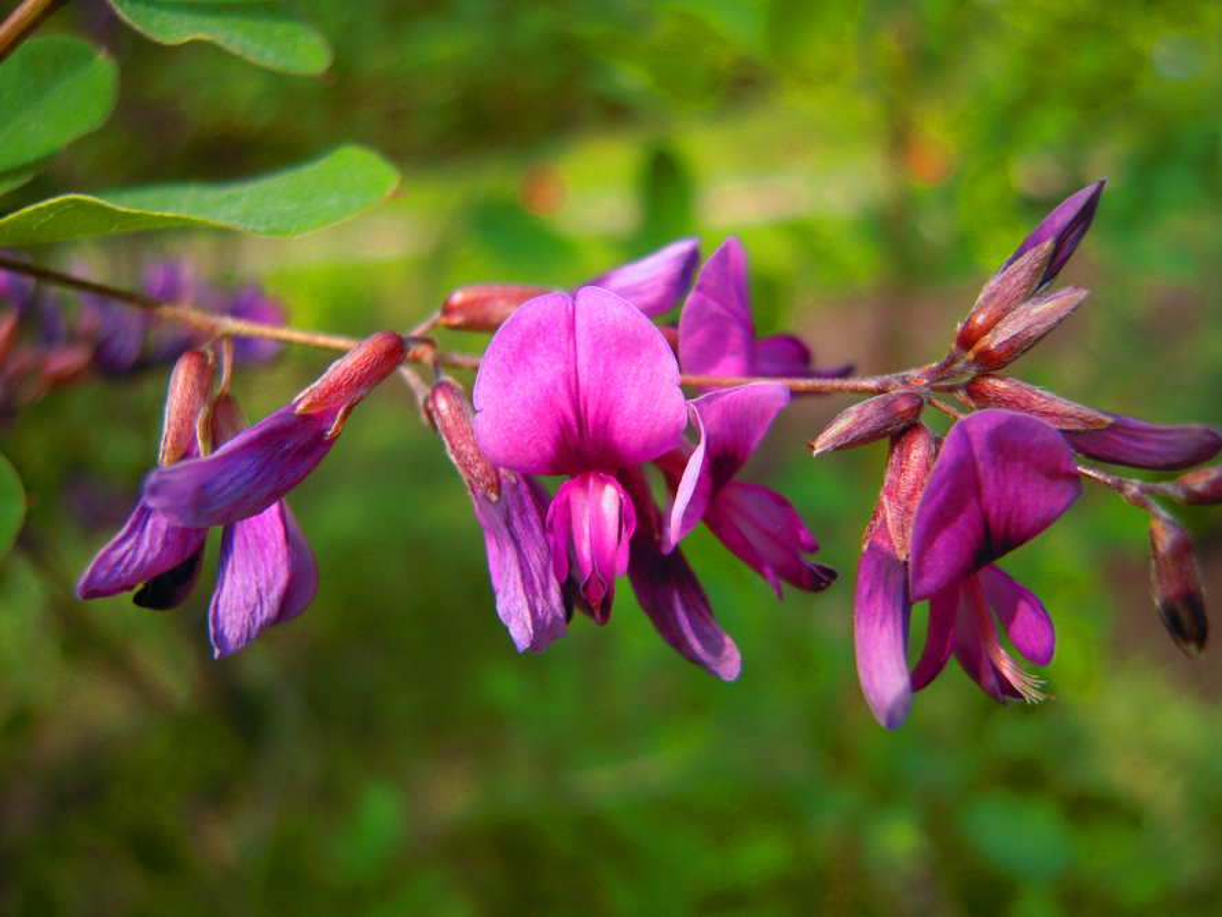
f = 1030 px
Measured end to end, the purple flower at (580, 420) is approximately 0.5 inches.
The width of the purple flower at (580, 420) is 0.3 inches.
